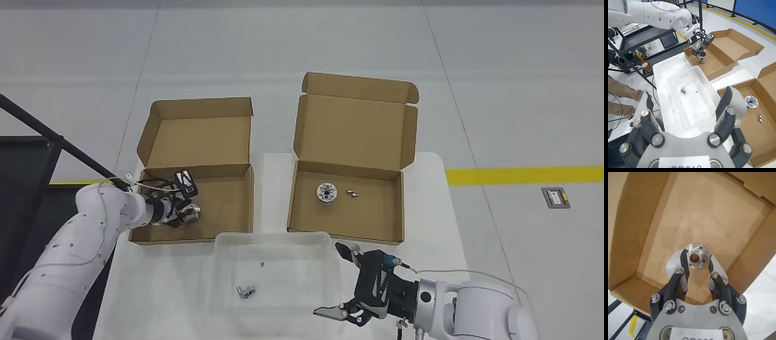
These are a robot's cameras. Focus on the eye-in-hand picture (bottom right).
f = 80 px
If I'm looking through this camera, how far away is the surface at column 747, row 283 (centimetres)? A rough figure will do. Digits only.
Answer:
12
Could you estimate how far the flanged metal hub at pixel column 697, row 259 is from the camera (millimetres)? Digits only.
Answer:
161
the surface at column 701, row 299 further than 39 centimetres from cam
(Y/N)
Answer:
N.
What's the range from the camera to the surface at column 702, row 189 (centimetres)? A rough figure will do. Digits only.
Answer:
13
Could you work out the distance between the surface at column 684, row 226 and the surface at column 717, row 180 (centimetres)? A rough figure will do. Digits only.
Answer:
10
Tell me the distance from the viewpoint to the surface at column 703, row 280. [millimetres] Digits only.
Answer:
182
